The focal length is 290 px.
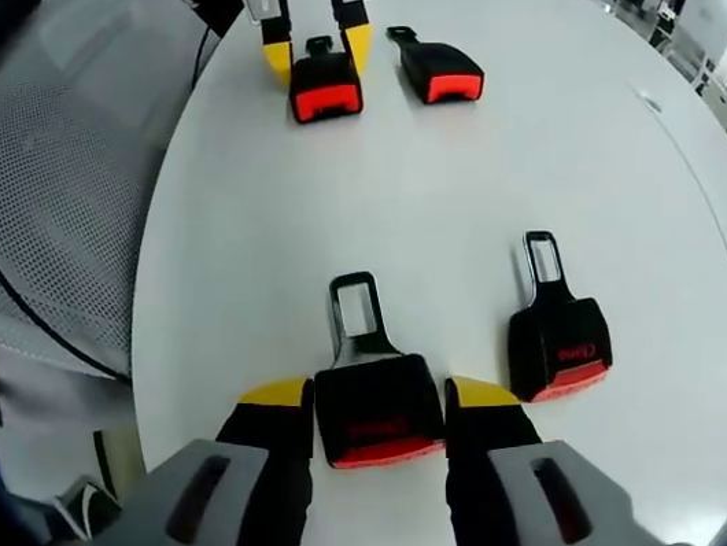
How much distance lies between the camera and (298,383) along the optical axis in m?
0.102

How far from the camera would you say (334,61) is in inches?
7.15

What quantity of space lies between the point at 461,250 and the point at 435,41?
268mm

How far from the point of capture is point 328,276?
150mm

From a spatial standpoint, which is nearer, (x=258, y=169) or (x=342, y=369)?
(x=342, y=369)

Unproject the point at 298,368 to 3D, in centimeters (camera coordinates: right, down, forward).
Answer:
(-3.1, 4.6, 13.3)

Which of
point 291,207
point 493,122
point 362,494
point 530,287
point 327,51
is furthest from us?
point 327,51

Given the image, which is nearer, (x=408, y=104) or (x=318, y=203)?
(x=318, y=203)

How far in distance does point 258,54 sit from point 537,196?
326mm

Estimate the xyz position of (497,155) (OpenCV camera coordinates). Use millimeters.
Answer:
(94, -82, 177)

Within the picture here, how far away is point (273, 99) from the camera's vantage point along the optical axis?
0.688 ft

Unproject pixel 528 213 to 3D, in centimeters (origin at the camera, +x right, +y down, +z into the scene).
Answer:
(10.4, -3.7, 16.0)

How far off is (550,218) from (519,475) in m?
0.161

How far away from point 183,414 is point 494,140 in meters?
0.270

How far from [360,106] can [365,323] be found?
0.151 metres

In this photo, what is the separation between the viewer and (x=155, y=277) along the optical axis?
15.3 centimetres

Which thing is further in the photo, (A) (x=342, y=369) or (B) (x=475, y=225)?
(B) (x=475, y=225)

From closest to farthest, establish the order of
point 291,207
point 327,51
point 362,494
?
point 362,494, point 291,207, point 327,51

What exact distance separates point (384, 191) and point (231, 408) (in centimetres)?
14.9

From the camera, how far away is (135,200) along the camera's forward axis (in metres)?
0.181

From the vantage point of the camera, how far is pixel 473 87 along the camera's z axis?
17.9 centimetres

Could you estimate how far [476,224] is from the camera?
15.8cm

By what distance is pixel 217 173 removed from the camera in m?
0.181
